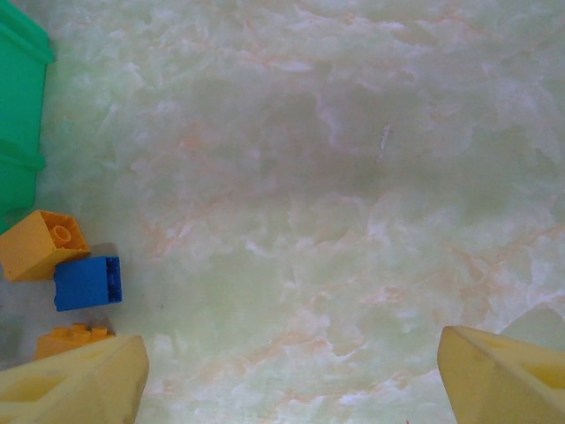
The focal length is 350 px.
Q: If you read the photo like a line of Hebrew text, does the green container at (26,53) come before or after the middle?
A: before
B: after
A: B
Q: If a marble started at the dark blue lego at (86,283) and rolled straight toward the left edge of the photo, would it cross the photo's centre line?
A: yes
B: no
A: B
